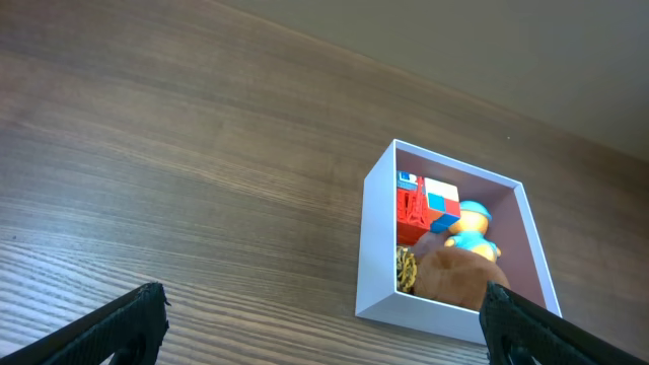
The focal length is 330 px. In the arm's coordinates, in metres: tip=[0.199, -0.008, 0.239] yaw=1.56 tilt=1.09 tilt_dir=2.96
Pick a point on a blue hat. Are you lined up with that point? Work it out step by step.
Blue hat: pixel (470, 206)
Spot straight below the gripper: below the picture
Error right in the picture: about 0.273 m
Error up in the picture: about 0.202 m
Picture right, in the arm's axes = (cos(yaw), sin(yaw)) = (cos(1.56), sin(1.56)) = (0.011, 1.000)
Picture up, in the arm's axes = (-sin(yaw), cos(yaw)) = (-1.000, 0.011)
Move = error right * picture right + error up * picture up = 0.273 * (0.011, 1.000) + 0.202 * (-1.000, 0.011) = (-0.199, 0.275) m
New position = tip + move = (0.199, -0.008) + (-0.199, 0.275) = (0.000, 0.267) m
Distance to move = sqrt((-0.199)^2 + 0.275^2) = 0.339 m
Lined up (within 0.02 m)? 0.339 >= 0.02, so no
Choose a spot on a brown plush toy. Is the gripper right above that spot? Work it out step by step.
Brown plush toy: pixel (456, 272)
Spot straight below the gripper: below the picture
Error right in the picture: about 0.207 m
Error up in the picture: about 0.095 m
Picture right, in the arm's axes = (cos(yaw), sin(yaw)) = (cos(1.56), sin(1.56)) = (0.011, 1.000)
Picture up, in the arm's axes = (-sin(yaw), cos(yaw)) = (-1.000, 0.011)
Move = error right * picture right + error up * picture up = 0.207 * (0.011, 1.000) + 0.095 * (-1.000, 0.011) = (-0.093, 0.208) m
New position = tip + move = (0.199, -0.008) + (-0.093, 0.208) = (0.106, 0.200) m
Distance to move = sqrt((-0.093)^2 + 0.208^2) = 0.228 m
Lined up (within 0.02 m)? 0.228 >= 0.02, so no
